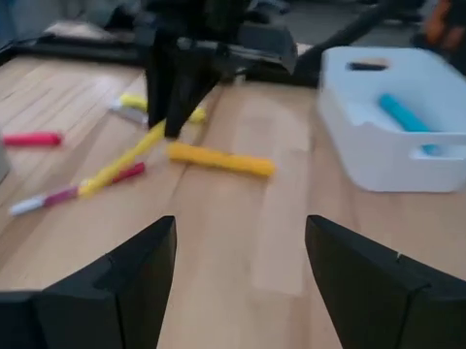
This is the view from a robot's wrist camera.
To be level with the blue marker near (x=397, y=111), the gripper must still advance 328 mm.
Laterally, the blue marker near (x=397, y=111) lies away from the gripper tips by 233 mm right.
